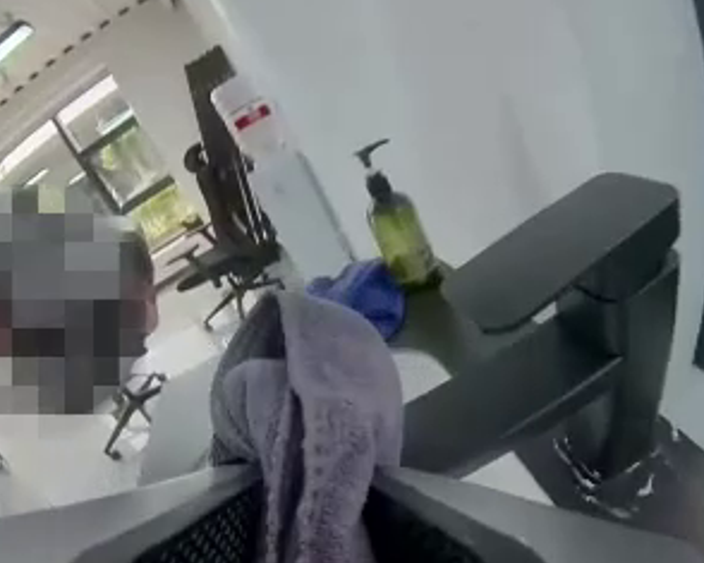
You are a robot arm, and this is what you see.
Find the distance between the surface at (480, 32) and the camera. I need it in centimetres. Roughly is fine.
The estimated depth of the surface at (480, 32) from the camera is 31 cm.
Which is more close to camera, the surface at (458, 403) or the surface at (575, 34)?
Between the surface at (458, 403) and the surface at (575, 34), the one that comes first in depth is the surface at (458, 403).
Would you say the surface at (96, 518) sits under 13 cm away from the camera?
Yep
Where along the depth axis is the surface at (113, 456), counting from the camera? I need it in centimetres. Roughly is fine.
The distance between the lens and the surface at (113, 456) is 171 cm.
Could you check which is nearer to the camera, the surface at (475, 262) or the surface at (413, 269)?
Comparing the surface at (475, 262) with the surface at (413, 269), the nearer to the camera is the surface at (475, 262).
